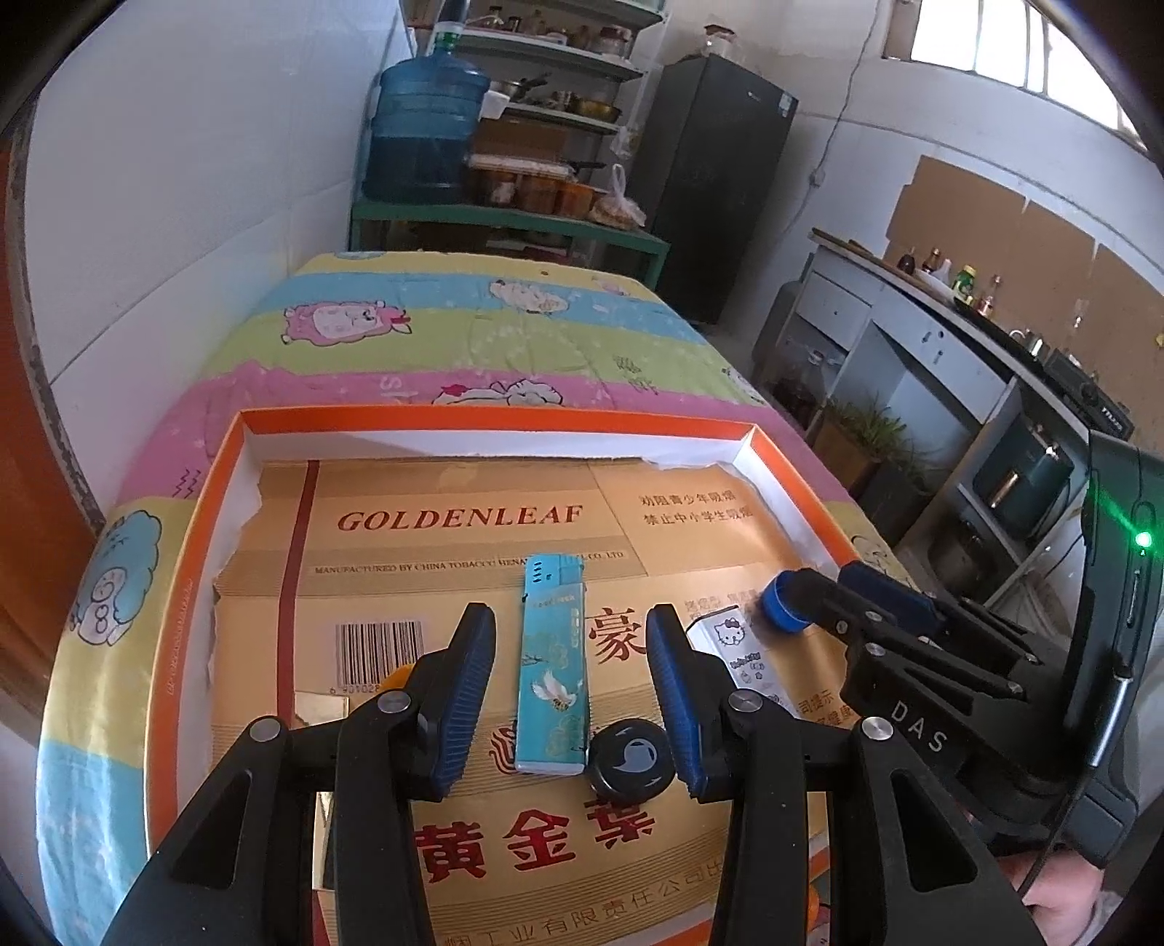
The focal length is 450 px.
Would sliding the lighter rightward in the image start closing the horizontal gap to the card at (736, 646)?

Yes.

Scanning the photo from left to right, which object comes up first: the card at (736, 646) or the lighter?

The lighter.

